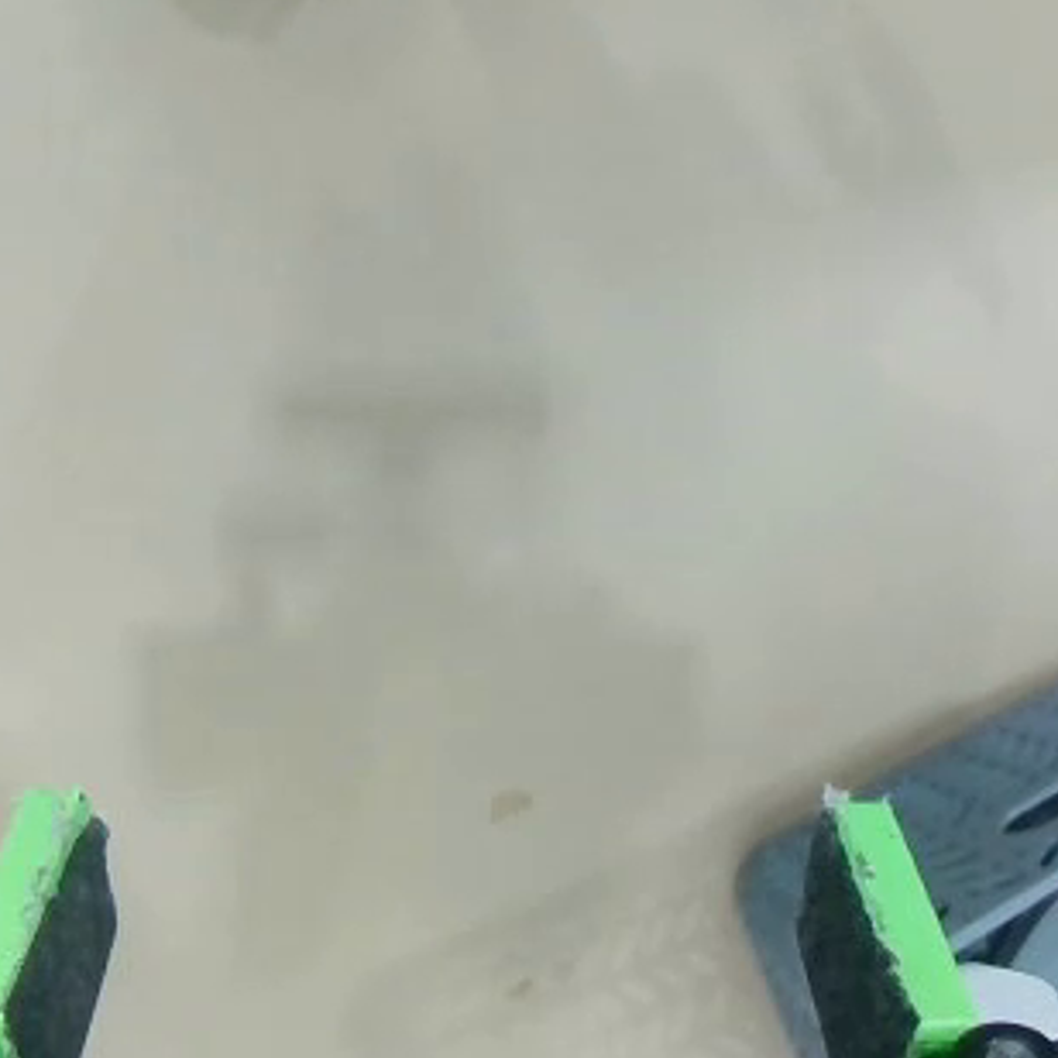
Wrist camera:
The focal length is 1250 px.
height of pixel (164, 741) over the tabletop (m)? Relative to the tabletop, the height of pixel (164, 741) is 0.000 m.
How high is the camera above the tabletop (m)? The camera is 0.362 m above the tabletop.
